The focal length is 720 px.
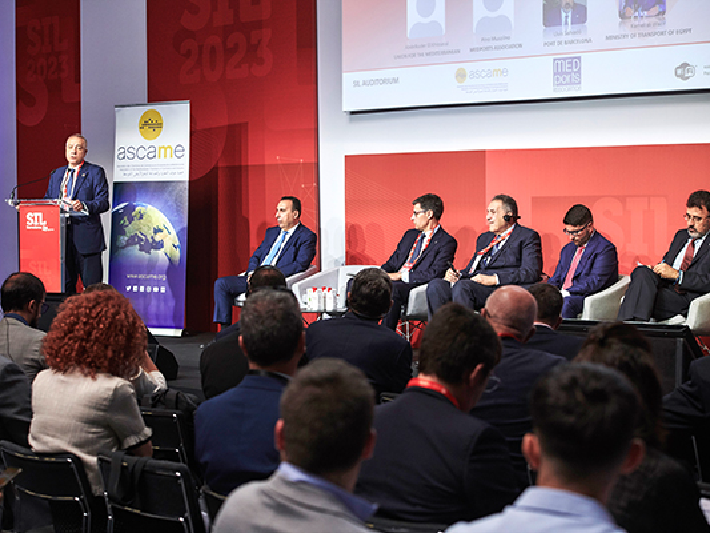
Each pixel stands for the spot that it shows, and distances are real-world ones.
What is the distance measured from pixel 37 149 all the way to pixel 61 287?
2.82 m

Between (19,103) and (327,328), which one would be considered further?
(19,103)

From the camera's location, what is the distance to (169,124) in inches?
284

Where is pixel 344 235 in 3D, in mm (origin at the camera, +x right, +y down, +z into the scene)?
(-107, -313, 7183)

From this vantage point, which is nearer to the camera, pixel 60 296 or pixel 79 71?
pixel 60 296

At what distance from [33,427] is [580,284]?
14.2ft

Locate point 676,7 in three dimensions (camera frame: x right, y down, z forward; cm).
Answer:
(253, -204, 573)

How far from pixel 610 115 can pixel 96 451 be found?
17.4 feet

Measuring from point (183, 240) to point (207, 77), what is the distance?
1840 millimetres

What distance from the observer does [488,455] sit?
5.08 ft

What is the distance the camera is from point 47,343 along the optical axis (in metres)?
2.25

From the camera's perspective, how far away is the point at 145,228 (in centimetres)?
736

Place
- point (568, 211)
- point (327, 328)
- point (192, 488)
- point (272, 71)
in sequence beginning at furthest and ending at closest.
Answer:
point (272, 71)
point (568, 211)
point (327, 328)
point (192, 488)

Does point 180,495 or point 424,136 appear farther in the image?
point 424,136

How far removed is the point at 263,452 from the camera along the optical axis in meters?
1.79

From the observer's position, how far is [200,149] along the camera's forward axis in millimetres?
7783

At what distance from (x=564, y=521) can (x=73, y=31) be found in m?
8.69

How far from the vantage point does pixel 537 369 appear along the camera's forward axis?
85.8 inches

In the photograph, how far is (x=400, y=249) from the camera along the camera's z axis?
257 inches

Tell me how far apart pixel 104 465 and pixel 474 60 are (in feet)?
17.3

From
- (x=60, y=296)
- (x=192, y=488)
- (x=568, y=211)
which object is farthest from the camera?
(x=568, y=211)

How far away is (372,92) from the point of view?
6814 mm

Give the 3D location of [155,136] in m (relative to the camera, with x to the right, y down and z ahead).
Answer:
(-2.04, -1.33, 7.31)
